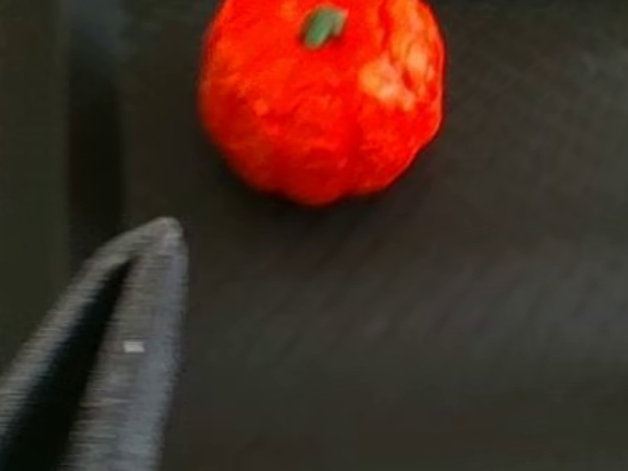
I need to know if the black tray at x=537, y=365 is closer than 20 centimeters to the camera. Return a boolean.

False

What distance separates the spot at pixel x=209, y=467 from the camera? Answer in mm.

It's roughly 286 millimeters from the lens.

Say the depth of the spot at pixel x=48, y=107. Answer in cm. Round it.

I'd estimate 33 centimeters.

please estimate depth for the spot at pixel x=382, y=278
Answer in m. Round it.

Estimated at 0.32 meters.

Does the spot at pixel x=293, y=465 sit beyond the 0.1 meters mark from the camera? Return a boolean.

True

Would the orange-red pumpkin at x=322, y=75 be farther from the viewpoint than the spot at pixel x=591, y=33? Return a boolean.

False

